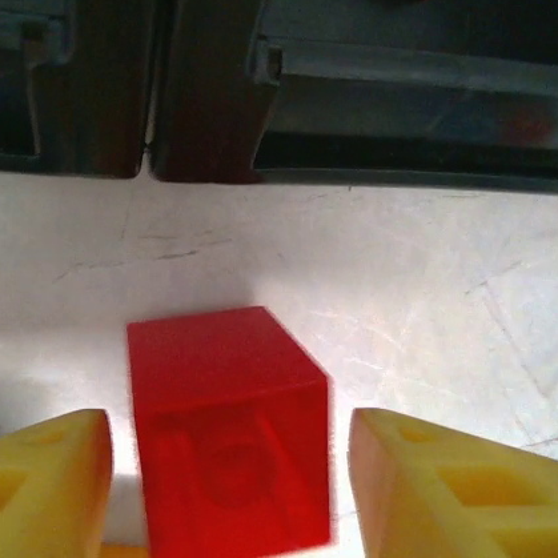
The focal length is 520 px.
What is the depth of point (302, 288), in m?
0.126
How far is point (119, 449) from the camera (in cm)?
12.4
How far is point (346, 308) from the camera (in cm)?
12.9
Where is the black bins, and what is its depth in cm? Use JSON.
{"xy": [207, 79], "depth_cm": 6.3}
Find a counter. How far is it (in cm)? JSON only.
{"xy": [433, 305], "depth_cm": 13.4}
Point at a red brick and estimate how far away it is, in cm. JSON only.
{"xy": [223, 398], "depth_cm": 7.7}
